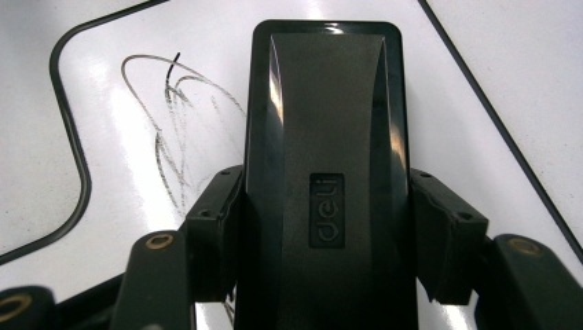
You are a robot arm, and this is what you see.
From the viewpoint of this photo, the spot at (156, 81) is 0.124 meters away.
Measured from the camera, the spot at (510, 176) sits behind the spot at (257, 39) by 0.033 meters.
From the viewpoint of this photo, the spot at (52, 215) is 0.113 meters away.
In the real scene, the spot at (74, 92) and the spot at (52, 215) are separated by 0.050 meters, point to point.
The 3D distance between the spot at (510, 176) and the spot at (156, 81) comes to 0.150 meters.
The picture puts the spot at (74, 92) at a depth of 0.123 meters.
